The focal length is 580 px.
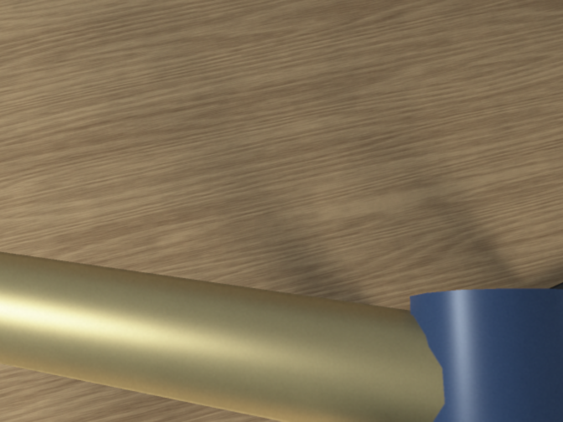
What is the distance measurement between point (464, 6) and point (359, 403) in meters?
0.777

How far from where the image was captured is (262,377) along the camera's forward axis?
23.0 centimetres

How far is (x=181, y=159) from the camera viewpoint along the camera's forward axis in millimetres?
812

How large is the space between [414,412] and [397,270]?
22.19 inches

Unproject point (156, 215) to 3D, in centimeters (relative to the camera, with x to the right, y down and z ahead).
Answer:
(-17.0, 0.6, 79.5)

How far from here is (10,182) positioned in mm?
813

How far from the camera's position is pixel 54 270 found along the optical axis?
278 millimetres

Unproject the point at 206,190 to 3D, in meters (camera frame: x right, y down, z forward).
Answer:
(-0.103, -0.028, 0.801)

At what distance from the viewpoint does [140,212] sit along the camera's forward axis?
797 mm

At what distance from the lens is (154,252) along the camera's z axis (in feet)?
2.570

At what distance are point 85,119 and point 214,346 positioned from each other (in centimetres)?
67.0

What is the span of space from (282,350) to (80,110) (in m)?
0.698

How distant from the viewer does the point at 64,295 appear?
0.866ft

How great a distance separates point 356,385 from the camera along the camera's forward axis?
0.714 ft

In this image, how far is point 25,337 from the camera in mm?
264

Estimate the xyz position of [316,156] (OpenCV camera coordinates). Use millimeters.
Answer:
(49, -77, 806)
